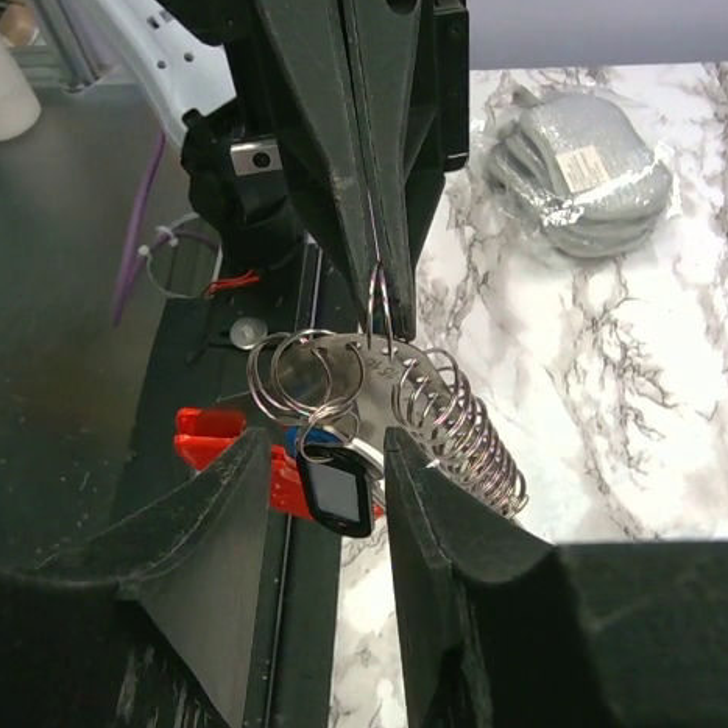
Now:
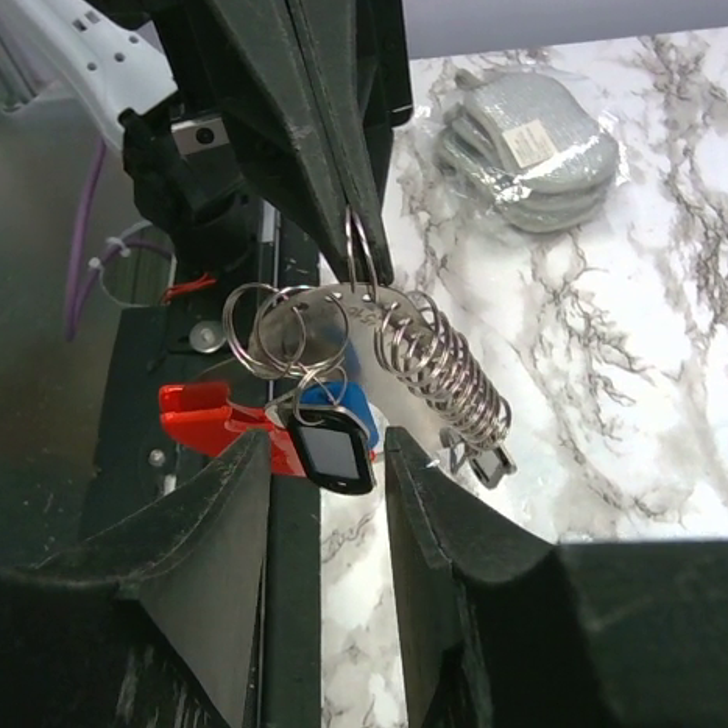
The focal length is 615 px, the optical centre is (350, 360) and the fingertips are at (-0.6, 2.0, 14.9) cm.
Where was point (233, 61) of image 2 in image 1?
[290, 103]
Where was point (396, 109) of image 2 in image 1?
[451, 156]
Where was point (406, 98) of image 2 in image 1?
[462, 145]
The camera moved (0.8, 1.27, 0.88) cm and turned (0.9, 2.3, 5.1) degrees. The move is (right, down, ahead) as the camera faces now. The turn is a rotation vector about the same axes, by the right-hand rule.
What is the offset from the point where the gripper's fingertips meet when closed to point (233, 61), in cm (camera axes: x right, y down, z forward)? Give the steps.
In image 1: (290, 103)
Lens distortion: small
Corrected for the turn = (290, 103) rotated by (-0.9, -2.3, -5.1) degrees = (243, 120)
Disparity in y = 120 - 61 = 59 px
Pixels from centre = 120 - 360 = -240 px
Depth = (focal length × move down - pixels from centre × move ahead) / disparity = (615 × 1.27 - (-240) × 0.88) / 59 = (781.05 - (-211.2)) / 59 = 992.25 / 59 = 16.8 cm
Right of the camera = (x - centre x) × depth / focal length = (233 - 350) × 16.8 / 615 = -3.2 cm
Down from the camera = (y - centre y) × depth / focal length = (61 - 360) × 16.8 / 615 = -8.2 cm
Offset = (right, down, depth) - fingertips = (-3.2, -8.2, 16.8) - (-0.6, 2.0, 14.9) = (-2.6, -10.2, 1.9) cm
Between the fingers? no
